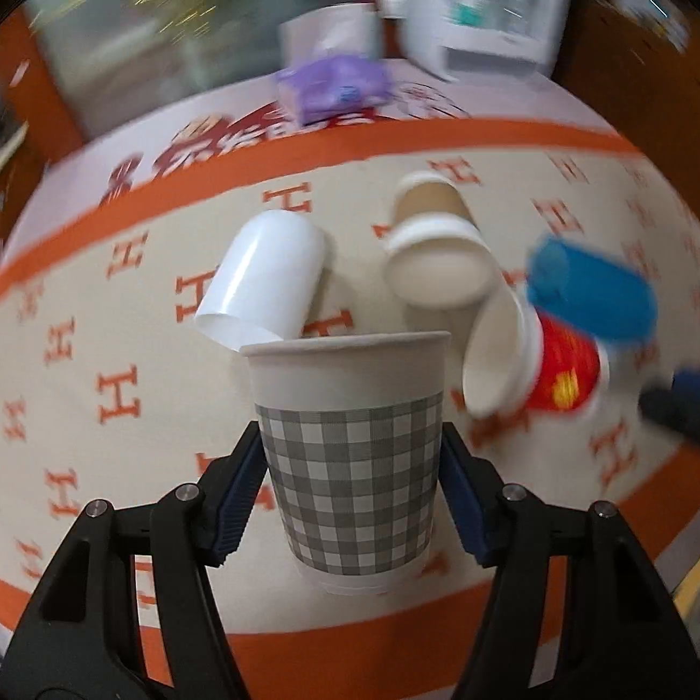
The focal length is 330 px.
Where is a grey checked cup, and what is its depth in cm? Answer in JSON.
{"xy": [354, 477], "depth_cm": 8.5}
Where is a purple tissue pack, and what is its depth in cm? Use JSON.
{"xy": [338, 83], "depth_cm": 32.9}
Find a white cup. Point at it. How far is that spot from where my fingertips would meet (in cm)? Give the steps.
Where the fingertips would meet: at (352, 425), depth ≈ 13.1 cm
White cup: at (260, 292), depth ≈ 18.7 cm
Forward = object depth − fingertip depth = 18.7 − 13.1 = 5.6 cm
Right of the fingertips ≈ -5.3 cm
Down from the fingertips ≈ -6.2 cm
Distance = √(forward² + right² + down²) = √(5.6² + (-5.3)² + (-6.2)²) = 9.9 cm
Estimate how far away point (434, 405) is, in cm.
9.4
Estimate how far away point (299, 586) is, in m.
0.16
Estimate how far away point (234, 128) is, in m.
0.37
